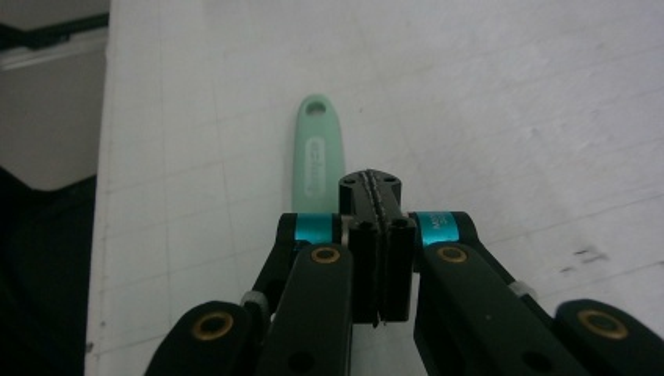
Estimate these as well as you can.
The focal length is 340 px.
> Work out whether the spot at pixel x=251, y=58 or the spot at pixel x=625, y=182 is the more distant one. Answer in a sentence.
Of the spot at pixel x=251, y=58 and the spot at pixel x=625, y=182, the more remote from the camera is the spot at pixel x=251, y=58.
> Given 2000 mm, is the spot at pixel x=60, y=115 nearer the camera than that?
yes
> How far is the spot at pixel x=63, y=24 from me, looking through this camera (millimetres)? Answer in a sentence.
Relative to the camera, the spot at pixel x=63, y=24 sits at a depth of 1182 mm.
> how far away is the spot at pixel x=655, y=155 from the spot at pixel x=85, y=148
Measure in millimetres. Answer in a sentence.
The estimated distance from the spot at pixel x=655, y=155 to the spot at pixel x=85, y=148 is 1161 mm.
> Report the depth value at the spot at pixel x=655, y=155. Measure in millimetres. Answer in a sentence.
Seen from the camera, the spot at pixel x=655, y=155 lies at a depth of 121 mm.
